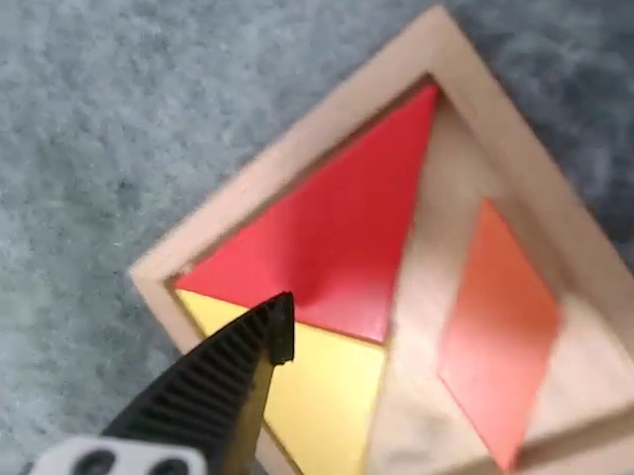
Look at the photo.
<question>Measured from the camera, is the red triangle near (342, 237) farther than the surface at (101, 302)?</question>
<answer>no</answer>
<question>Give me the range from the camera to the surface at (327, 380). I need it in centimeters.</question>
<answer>14.4 centimeters</answer>
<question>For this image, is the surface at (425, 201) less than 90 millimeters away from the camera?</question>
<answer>no</answer>
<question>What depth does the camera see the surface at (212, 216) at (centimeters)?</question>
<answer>14.0 centimeters</answer>
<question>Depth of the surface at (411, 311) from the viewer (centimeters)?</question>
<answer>13.2 centimeters</answer>
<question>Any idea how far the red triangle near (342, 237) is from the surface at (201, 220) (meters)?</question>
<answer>0.047 meters</answer>
